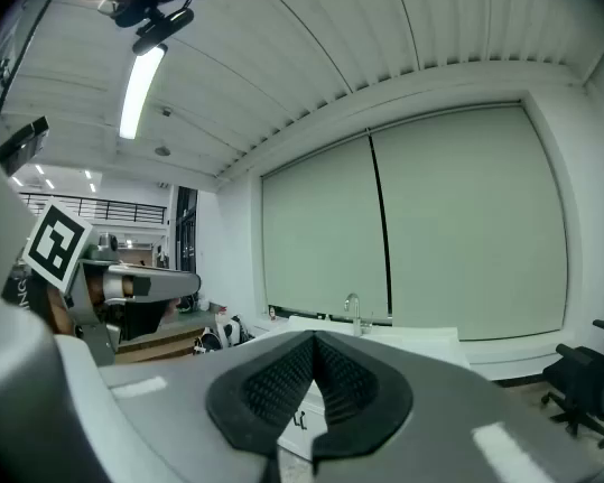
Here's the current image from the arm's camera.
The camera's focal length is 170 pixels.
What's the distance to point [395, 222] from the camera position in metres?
1.34 meters.
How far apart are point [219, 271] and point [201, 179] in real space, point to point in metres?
1.67 meters.
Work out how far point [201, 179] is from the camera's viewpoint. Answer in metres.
2.73 meters.
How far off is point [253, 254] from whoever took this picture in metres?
2.30 meters.
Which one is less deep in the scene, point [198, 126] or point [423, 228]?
Point [423, 228].
